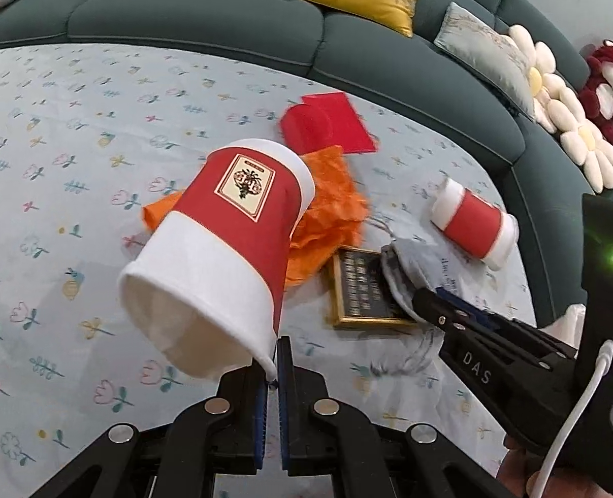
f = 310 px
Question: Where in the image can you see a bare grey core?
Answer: No bare grey core in view.

Question: Which is farther out, the spot at column 439, row 51 or the pouch seen at column 403, row 264?
Answer: spot at column 439, row 51

